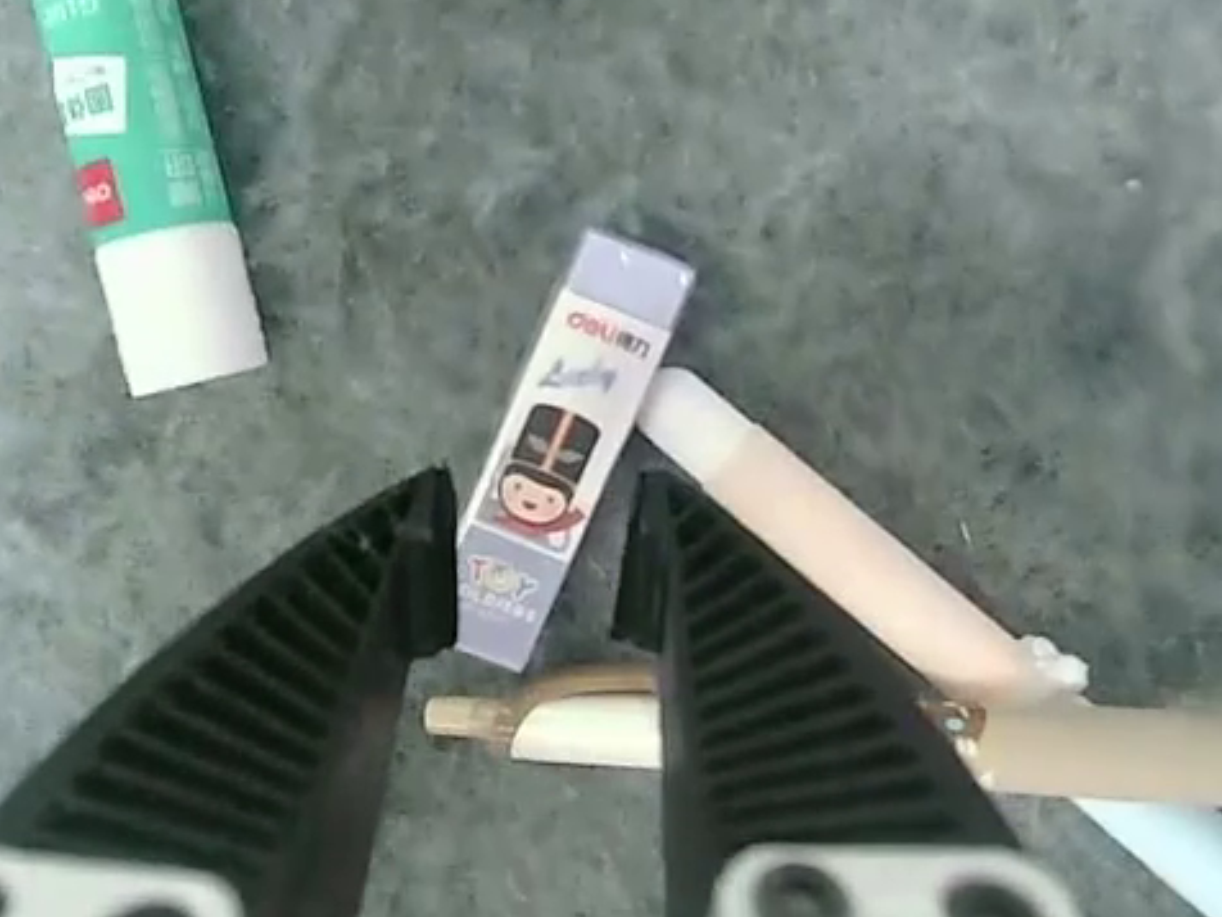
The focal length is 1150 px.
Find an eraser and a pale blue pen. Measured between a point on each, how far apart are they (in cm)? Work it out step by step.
Eraser: at (576, 384), depth ≈ 15.2 cm
Pale blue pen: at (1210, 869), depth ≈ 15.5 cm
Difference across the image ≈ 10.7 cm
Depth difference = 15.5 − 15.2 = 0.3 cm
Total distance = √(difference across the image² + depth difference²) = √(10.7² + 0.3²) = 10.7 cm
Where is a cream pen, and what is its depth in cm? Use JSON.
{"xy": [812, 527], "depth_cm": 15.7}
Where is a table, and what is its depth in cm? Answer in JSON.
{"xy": [1046, 93], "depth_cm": 15.8}
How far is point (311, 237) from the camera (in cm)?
17.2
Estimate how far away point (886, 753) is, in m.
0.091
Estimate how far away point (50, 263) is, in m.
0.179
